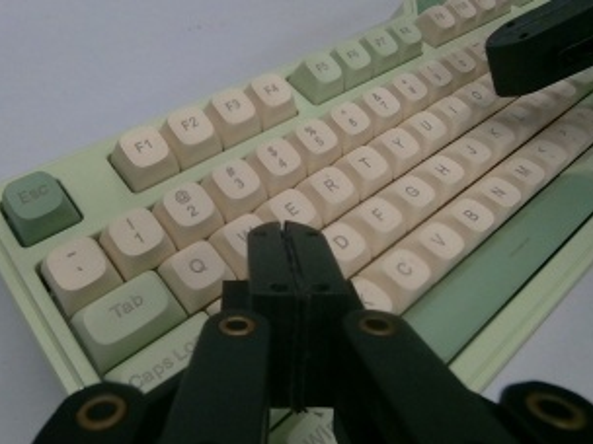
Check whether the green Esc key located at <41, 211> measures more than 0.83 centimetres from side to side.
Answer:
Yes
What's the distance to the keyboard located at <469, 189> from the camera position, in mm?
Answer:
I'd estimate 162 millimetres.
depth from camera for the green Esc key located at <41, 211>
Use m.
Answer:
Roughly 0.125 metres.
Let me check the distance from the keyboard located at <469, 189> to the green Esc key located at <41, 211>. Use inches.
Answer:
About 6.0 inches apart.
